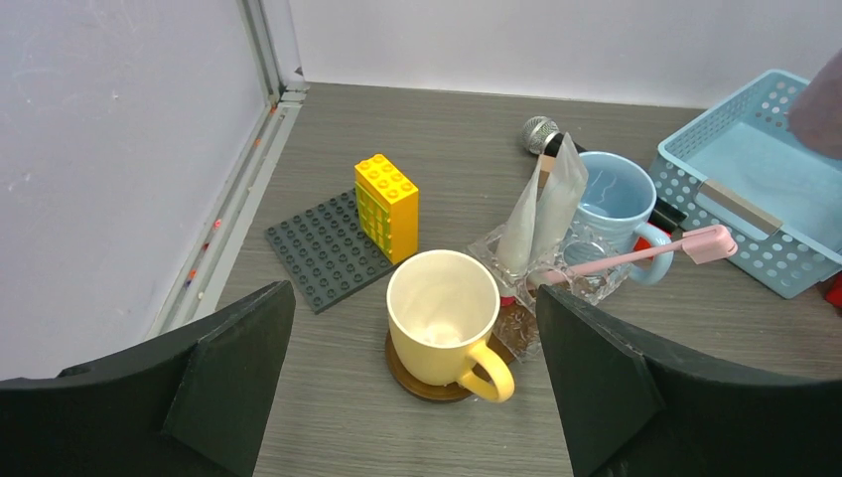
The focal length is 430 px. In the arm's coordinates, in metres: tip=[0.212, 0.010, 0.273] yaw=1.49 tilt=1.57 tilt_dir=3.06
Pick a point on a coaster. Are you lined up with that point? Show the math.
Coaster: at (451, 393)
Going straight down, the gripper lands at: (411, 468)
Error right in the image ≈ 0.034 m
Error up in the image ≈ 0.053 m
Image right, in the arm's axes = (cos(yaw), sin(yaw)) = (cos(1.49), sin(1.49)) = (0.081, 0.997)
Image up, in the arm's axes = (-sin(yaw), cos(yaw)) = (-0.997, 0.081)
Move = error right · image right + error up · image up = 0.034 · (0.081, 0.997) + 0.053 · (-0.997, 0.081) = (-0.050, 0.038) m
Goal = tip + move = (0.212, 0.010) + (-0.050, 0.038) = (0.162, 0.048) m
Length of the move = √((-0.050)² + 0.038²) = 0.063 m
Lined up (within 0.02 m)? 0.063 ≥ 0.02, so no
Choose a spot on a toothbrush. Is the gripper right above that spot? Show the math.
Toothbrush: at (709, 243)
Going straight down, the gripper lands at: (411, 468)
Error right in the image ≈ 0.198 m
Error up in the image ≈ 0.097 m
Image right, in the arm's axes = (cos(yaw), sin(yaw)) = (cos(1.49), sin(1.49)) = (0.081, 0.997)
Image up, in the arm's axes = (-sin(yaw), cos(yaw)) = (-0.997, 0.081)
Move = error right · image right + error up · image up = 0.198 · (0.081, 0.997) + 0.097 · (-0.997, 0.081) = (-0.081, 0.205) m
Goal = tip + move = (0.212, 0.010) + (-0.081, 0.205) = (0.131, 0.215) m
Length of the move = √((-0.081)² + 0.205²) = 0.220 m
Lined up (within 0.02 m)? 0.220 ≥ 0.02, so no
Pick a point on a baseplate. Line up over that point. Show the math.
Baseplate: at (332, 257)
Going straight down, the gripper lands at: (411, 468)
Error right in the image ≈ -0.089 m
Error up in the image ≈ 0.206 m
Image right, in the arm's axes = (cos(yaw), sin(yaw)) = (cos(1.49), sin(1.49)) = (0.081, 0.997)
Image up, in the arm's axes = (-sin(yaw), cos(yaw)) = (-0.997, 0.081)
Move = error right · image right + error up · image up = -0.089 · (0.081, 0.997) + 0.206 · (-0.997, 0.081) = (-0.213, -0.072) m
Goal = tip + move = (0.212, 0.010) + (-0.213, -0.072) = (-0.001, -0.062) m
Length of the move = √((-0.213)² + (-0.072)²) = 0.225 m
Lined up already (within 0.02 m)? 0.225 ≥ 0.02, so no
